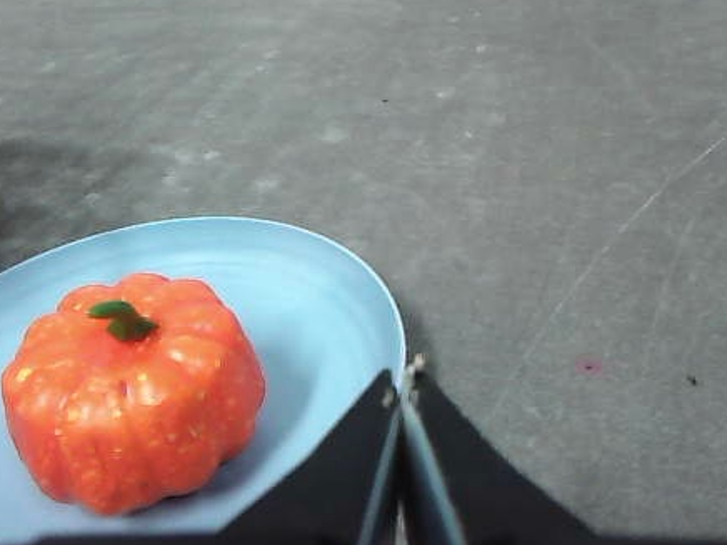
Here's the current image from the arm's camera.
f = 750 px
The camera sees the spot at pixel (142,304) at a depth of 25.8 centimeters.
The z-distance from the camera to the spot at pixel (572,152) is 41.9 centimeters.
From where the picture was taken, the spot at pixel (449,332) is about 31.4 centimeters away.
Seen from the camera, the spot at pixel (82,507) lies further off than the spot at pixel (397,522) by about 14.4 centimeters.
